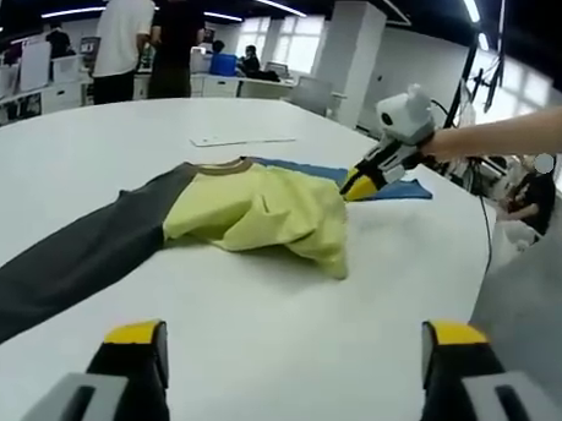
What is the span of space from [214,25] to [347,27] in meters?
4.30

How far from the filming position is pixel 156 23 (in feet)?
4.55

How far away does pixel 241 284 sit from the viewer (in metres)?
0.24

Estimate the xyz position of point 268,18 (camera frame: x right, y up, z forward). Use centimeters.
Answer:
(-38.5, 512.2, 550.6)

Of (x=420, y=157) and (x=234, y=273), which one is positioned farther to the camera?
(x=420, y=157)

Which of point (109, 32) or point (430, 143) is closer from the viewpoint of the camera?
point (430, 143)

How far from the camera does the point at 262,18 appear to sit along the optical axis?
5587 mm

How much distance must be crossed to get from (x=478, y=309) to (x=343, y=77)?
4.61 metres

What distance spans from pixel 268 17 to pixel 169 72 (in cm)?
561.9

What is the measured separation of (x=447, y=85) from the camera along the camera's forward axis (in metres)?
3.69

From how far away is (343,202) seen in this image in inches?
12.18

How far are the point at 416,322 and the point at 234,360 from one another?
0.637 feet

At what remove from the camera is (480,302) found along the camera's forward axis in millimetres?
263

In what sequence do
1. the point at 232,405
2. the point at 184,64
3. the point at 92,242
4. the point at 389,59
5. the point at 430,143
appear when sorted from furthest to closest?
the point at 389,59, the point at 184,64, the point at 430,143, the point at 92,242, the point at 232,405

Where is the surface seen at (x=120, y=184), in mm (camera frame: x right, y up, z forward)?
(-249, 42, 343)

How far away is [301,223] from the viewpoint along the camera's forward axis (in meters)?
0.27

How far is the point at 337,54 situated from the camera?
400.8 cm
